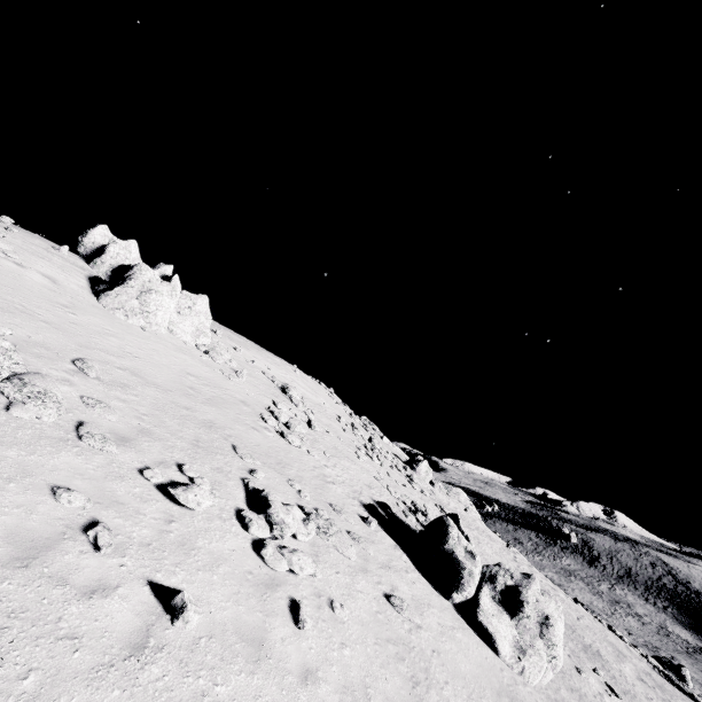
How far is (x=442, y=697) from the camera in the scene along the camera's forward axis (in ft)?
29.1

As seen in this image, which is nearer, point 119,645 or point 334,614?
point 119,645

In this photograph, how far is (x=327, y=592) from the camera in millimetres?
9751

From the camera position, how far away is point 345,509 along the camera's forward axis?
1547 cm

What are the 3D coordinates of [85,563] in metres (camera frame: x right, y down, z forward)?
(-4.56, 3.67, 6.29)

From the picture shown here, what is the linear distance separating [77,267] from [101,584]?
20.2 m

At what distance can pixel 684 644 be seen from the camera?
6064cm

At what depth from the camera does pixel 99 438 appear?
913 centimetres

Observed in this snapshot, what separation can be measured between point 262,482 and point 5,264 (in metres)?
14.1

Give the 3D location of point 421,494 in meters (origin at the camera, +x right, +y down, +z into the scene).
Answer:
(6.06, 12.40, 31.28)

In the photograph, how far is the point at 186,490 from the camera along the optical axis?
920 cm

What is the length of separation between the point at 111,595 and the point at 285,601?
151 inches

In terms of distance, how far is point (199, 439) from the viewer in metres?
12.6

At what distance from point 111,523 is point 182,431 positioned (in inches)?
204

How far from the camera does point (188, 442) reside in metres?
12.1

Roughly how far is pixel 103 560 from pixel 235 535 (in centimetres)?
338

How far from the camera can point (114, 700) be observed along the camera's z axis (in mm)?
4866

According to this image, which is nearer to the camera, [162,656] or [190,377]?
[162,656]

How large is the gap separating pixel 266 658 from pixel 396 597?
5.81 metres

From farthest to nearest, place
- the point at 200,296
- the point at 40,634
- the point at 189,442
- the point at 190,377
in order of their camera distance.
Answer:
1. the point at 200,296
2. the point at 190,377
3. the point at 189,442
4. the point at 40,634

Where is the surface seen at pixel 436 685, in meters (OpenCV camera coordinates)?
(2.16, 8.44, 9.16)

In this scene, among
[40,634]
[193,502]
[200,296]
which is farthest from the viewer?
[200,296]

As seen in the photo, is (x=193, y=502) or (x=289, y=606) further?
(x=193, y=502)
